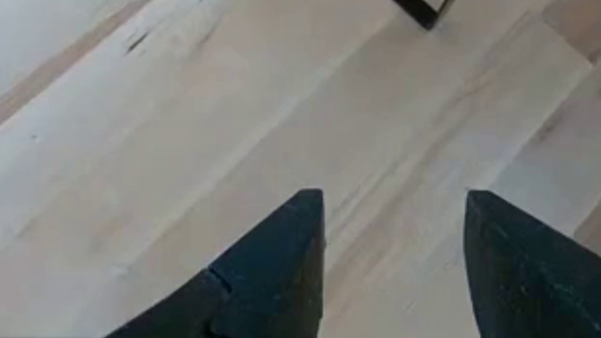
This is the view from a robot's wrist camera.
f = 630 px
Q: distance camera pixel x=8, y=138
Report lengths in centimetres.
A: Approximately 29.4 cm.
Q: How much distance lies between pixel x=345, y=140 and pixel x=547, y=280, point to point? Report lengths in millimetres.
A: About 227 mm, straight-line.
